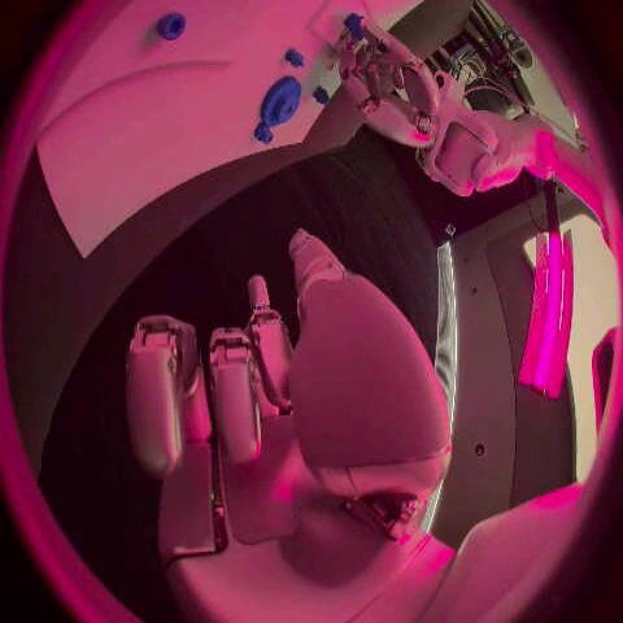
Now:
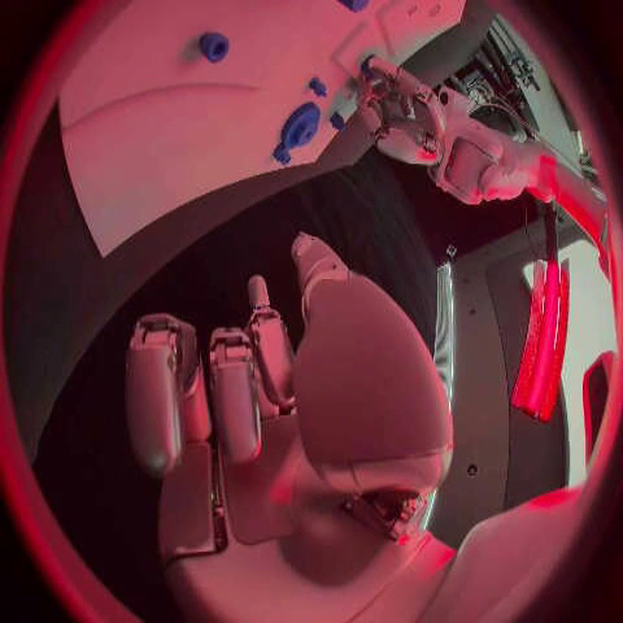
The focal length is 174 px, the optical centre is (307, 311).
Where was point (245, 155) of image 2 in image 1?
[224, 137]
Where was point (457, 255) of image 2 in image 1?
[456, 233]
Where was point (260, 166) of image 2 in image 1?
[241, 148]
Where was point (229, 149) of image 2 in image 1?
[205, 132]
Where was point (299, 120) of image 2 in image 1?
[277, 95]
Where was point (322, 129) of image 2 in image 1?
[305, 105]
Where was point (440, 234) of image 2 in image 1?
[438, 213]
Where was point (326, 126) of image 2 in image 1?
[309, 102]
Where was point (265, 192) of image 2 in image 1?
[251, 177]
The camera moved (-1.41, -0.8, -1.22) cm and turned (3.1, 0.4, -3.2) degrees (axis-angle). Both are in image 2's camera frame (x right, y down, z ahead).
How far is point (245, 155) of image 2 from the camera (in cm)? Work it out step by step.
Same point in image 1: (224, 137)
Lens distortion: too large to triangulate
Estimated depth ≈ 16.8 cm
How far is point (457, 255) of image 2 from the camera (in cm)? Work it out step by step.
Same point in image 1: (456, 233)
Lens distortion: too large to triangulate
Estimated depth ≈ 192.8 cm
